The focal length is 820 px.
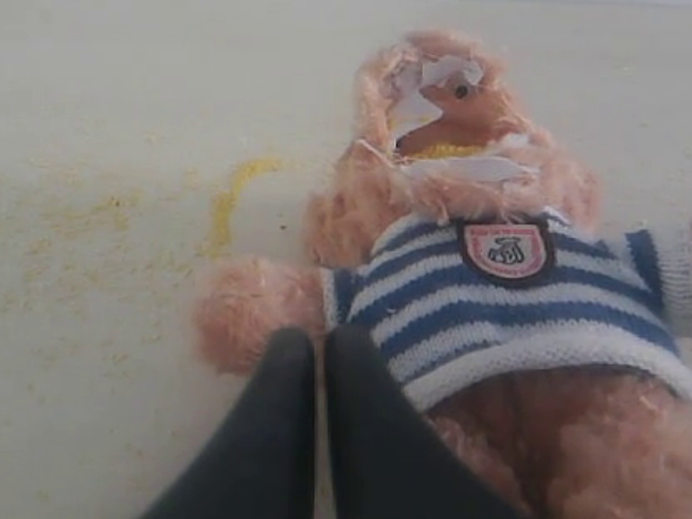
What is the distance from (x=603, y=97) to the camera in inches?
21.42

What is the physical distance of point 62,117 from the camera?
18.63 inches

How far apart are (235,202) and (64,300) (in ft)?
0.340

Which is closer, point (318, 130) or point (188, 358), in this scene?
point (188, 358)

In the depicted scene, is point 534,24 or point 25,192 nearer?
point 25,192

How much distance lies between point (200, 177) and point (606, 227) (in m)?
0.218

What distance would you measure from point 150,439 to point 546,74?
1.250ft

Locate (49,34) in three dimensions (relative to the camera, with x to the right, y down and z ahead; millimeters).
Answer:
(-206, -156, 550)

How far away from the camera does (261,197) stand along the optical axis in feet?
1.420

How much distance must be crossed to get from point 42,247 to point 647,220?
1.025 feet

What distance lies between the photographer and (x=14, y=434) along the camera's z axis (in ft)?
1.021

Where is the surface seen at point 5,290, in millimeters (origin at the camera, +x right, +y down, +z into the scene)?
(-152, 14, 366)

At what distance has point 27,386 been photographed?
1.075 ft

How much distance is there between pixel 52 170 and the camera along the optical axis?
1.423ft

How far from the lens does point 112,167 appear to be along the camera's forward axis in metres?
0.440

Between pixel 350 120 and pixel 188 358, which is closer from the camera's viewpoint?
pixel 188 358

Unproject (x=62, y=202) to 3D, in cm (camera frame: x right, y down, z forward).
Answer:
(-14.5, -2.9, 41.4)

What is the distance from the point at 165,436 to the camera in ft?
1.037

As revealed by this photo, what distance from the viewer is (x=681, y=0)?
0.637m

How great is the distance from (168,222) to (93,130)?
9.8cm

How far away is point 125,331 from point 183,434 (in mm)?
60
